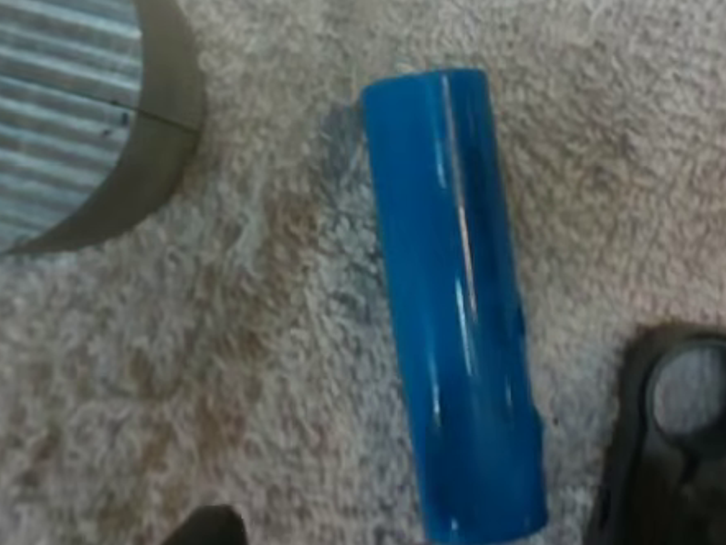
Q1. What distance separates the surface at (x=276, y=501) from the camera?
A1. 15.2 cm

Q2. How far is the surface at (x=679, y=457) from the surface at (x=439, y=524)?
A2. 3.4 cm

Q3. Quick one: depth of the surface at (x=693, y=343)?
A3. 13.5 cm

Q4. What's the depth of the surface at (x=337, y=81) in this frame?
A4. 14.9 cm

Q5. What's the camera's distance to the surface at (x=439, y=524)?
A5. 13.7 cm

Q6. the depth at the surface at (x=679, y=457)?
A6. 13.6 cm

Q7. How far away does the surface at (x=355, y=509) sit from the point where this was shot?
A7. 15.1 cm

